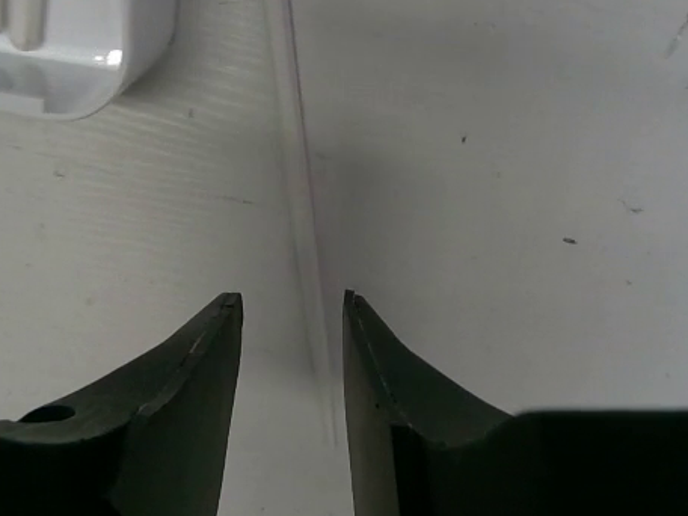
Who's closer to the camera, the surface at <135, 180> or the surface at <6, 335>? The surface at <135, 180>
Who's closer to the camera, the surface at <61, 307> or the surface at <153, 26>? The surface at <153, 26>
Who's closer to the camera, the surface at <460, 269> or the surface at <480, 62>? The surface at <480, 62>
